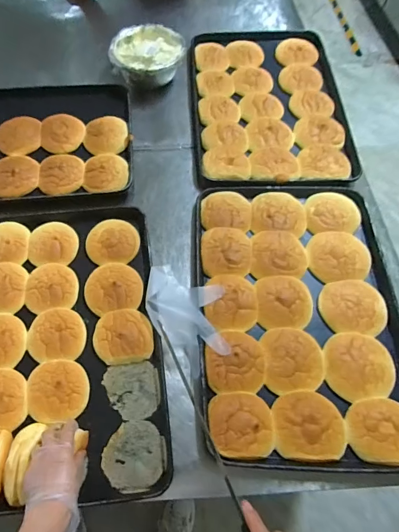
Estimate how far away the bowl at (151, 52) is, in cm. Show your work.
Edges: (107, 53), (184, 53)
Actual span ≈ 22.1 cm
Span in the image = 184 − 107 = 77 px
Focal length ≈ 360 px
Depth = focal length × actual span / span in the image = 360 × 22.1 / 77 = 103.3 cm
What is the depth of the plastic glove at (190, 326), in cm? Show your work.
Edges: (152, 267), (197, 377)
Actual span ≈ 24.4 cm
Span in the image = √((197 − 152)² + (377 − 267)²) = 119 px
Depth = focal length × actual span / span in the image = 360 × 24.4 / 119 = 73.8 cm
